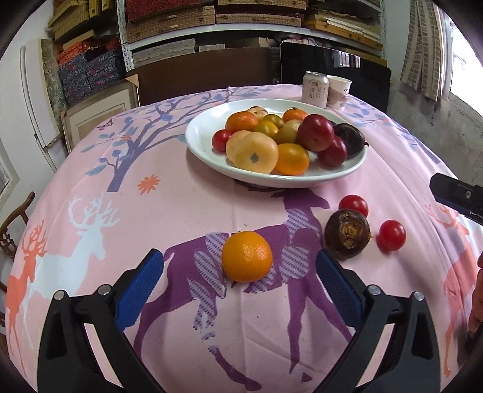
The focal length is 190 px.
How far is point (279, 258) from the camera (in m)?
0.144
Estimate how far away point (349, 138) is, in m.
0.198
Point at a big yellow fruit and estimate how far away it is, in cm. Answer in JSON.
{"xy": [247, 258], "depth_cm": 11.4}
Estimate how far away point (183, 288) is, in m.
0.129
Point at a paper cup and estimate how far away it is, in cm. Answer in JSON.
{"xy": [339, 86], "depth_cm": 34.0}
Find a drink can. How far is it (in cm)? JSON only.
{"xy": [314, 82], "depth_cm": 33.8}
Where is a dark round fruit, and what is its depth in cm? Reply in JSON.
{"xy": [347, 231], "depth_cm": 12.9}
